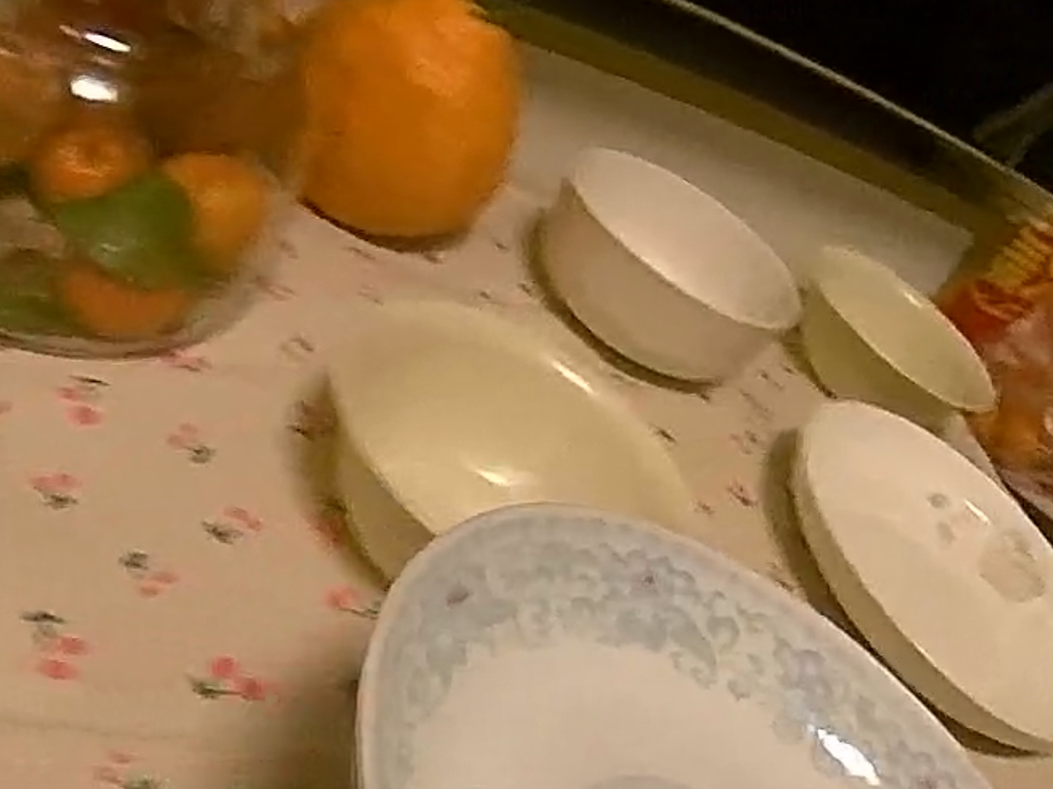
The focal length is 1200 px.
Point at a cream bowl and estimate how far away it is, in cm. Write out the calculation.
Location: (608, 259)
Opposite edges: (554, 202), (767, 343)
Size in pixels = sqrt((767 - 554)^2 + (343 - 202)^2) = 255 px
Actual size ≈ 9.5 cm
Distance from the camera = focal length * actual size / size in pixels = 1200 * 9.5 / 255 = 44.7 cm
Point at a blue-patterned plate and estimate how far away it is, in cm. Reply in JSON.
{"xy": [661, 717], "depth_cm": 21.5}
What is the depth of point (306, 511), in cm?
31.3
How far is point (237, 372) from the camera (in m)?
0.338
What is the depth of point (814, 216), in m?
0.593
